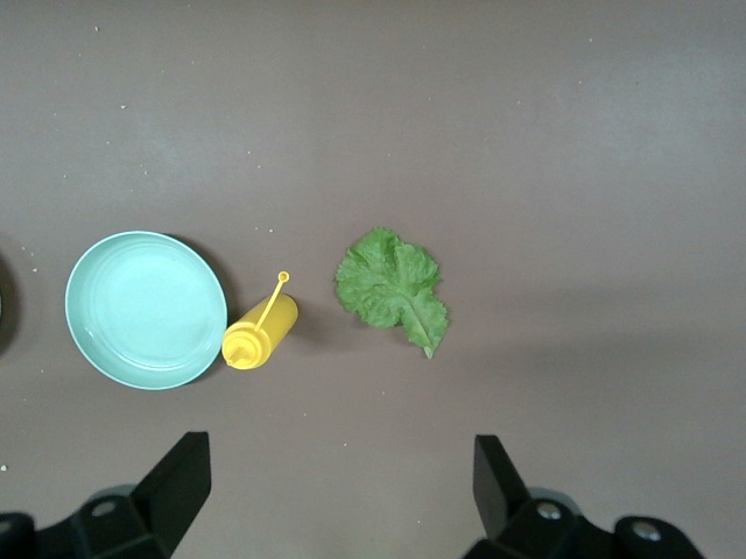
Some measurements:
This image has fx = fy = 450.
Are my finger tips less than 13 centimetres off from the yellow squeeze bottle? -> no
Q: how far are the fingertips from the lettuce leaf? Answer in cm. Round it. -> approximately 39 centimetres
